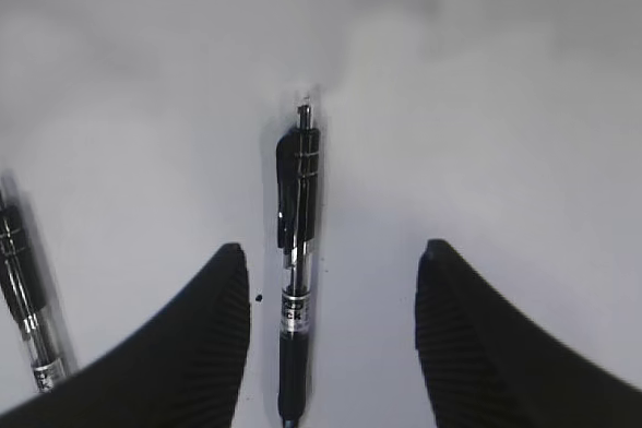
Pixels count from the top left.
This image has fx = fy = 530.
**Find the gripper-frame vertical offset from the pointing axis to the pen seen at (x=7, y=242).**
down 45 mm

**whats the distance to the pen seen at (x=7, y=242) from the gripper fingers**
approx. 150 mm

